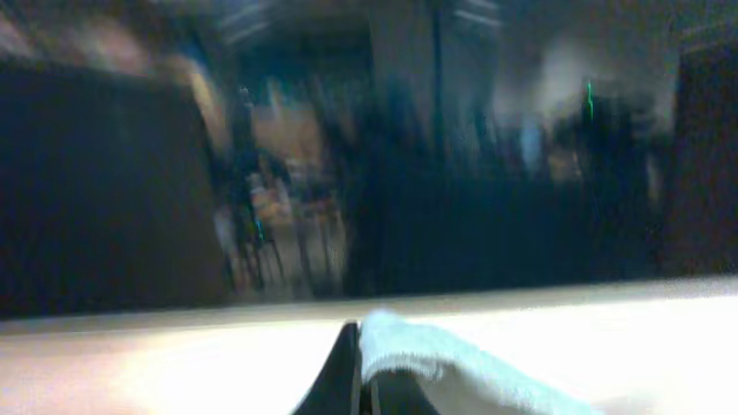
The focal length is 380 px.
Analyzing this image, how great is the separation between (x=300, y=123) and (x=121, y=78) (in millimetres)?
220

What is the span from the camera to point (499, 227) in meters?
0.486

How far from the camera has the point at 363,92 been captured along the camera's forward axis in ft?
1.466

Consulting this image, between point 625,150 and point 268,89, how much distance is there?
44.6 centimetres

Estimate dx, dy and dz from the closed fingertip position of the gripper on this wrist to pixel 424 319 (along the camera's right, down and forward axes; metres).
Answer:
(0.067, 0.102, 0.360)

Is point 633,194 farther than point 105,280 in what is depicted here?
No

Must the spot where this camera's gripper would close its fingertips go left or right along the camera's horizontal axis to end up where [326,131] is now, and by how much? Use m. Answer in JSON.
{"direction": "left", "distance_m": 0.052}

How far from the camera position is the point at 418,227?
0.487 m

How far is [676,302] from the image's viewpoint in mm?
437

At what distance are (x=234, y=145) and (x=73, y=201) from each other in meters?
0.233

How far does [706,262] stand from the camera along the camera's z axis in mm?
493

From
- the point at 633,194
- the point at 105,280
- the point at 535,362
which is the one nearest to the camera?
the point at 535,362

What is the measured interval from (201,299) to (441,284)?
32.9 cm

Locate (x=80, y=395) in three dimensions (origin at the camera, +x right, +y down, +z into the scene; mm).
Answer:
(-344, 223, 440)

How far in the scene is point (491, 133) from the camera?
0.458 metres

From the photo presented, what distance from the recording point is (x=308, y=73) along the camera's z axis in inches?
17.36

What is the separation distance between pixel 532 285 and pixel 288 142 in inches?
14.57

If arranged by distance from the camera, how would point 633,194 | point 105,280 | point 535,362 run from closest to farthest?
1. point 535,362
2. point 633,194
3. point 105,280

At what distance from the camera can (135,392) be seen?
1.439 ft

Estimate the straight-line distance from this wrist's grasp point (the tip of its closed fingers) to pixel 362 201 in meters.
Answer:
0.386

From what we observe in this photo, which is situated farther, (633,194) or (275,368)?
(633,194)

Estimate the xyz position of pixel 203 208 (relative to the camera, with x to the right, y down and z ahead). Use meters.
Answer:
(-0.215, -0.001, 0.482)

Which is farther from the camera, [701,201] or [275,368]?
[701,201]

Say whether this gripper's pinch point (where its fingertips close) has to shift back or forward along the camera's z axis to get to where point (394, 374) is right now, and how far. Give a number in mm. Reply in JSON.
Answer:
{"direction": "back", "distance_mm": 30}

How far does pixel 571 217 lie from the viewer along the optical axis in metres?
0.482

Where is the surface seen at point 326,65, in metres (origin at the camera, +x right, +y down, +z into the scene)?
(-0.051, -0.169, 0.439)

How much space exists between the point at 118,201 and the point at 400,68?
39.9cm
